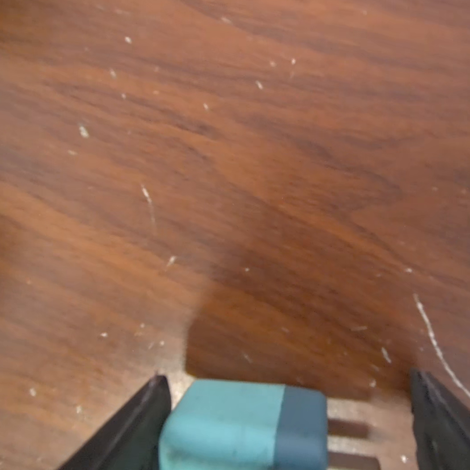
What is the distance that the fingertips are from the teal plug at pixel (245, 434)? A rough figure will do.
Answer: 2 cm
